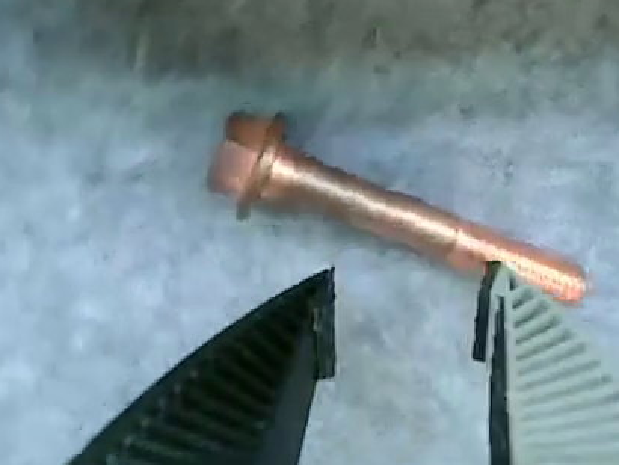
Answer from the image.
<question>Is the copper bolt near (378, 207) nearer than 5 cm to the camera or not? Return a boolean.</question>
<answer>false</answer>
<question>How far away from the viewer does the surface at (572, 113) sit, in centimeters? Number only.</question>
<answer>11.6</answer>
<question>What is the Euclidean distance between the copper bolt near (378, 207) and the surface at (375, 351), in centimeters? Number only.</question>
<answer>3.4</answer>
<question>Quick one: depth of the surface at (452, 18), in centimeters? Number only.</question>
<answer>11.1</answer>
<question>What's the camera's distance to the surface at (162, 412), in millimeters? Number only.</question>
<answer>93</answer>
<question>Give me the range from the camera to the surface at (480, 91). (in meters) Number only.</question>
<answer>0.116</answer>
